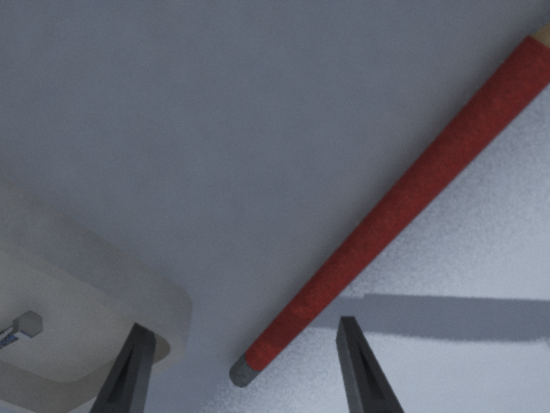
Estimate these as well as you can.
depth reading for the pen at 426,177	0.09 m.
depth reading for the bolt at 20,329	0.12 m.
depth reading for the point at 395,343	0.15 m.
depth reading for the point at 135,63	0.08 m.
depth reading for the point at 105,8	0.07 m.
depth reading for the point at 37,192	0.10 m.
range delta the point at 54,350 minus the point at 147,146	0.05 m.
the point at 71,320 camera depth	0.13 m.
